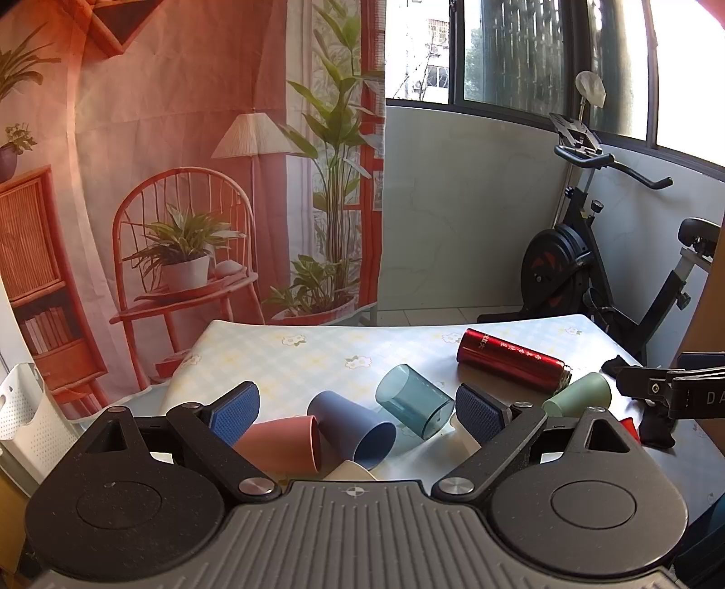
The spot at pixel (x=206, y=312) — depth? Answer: ~0.93m
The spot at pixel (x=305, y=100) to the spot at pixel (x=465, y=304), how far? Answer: ~1.29m
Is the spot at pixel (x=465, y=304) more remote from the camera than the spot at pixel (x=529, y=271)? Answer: yes
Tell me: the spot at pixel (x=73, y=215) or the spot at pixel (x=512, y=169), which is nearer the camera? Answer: the spot at pixel (x=73, y=215)
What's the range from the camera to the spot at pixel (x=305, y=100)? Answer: ~0.86m
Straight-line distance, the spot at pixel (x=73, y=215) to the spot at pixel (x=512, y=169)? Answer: ~1.72m
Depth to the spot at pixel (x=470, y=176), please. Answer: ~1.43m
